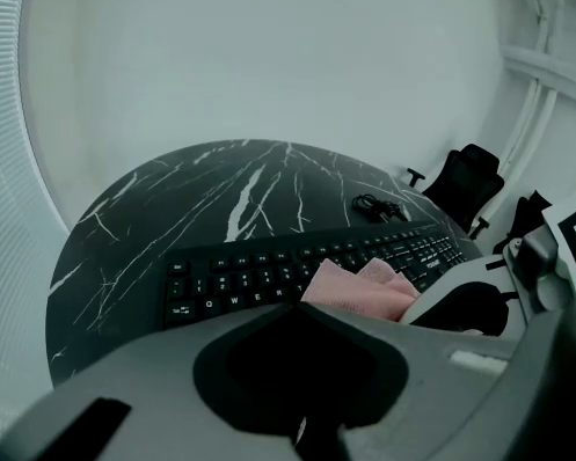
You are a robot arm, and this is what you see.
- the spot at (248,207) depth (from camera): 259 mm.
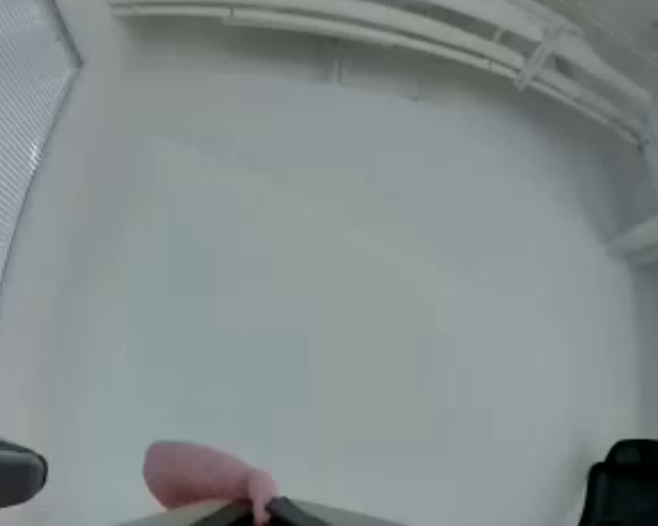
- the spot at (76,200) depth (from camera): 1234 mm.
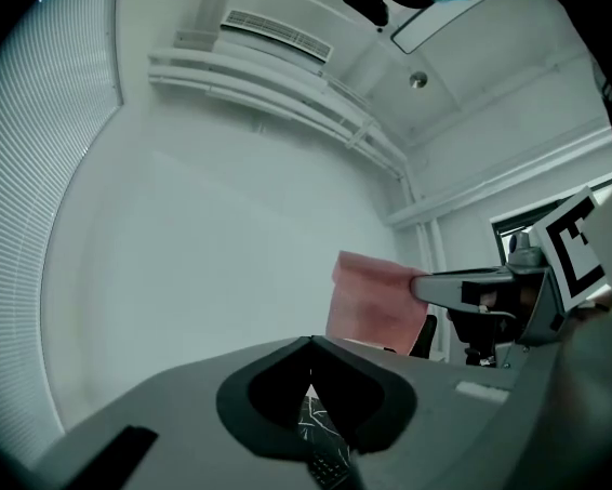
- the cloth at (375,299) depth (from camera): 157 mm.
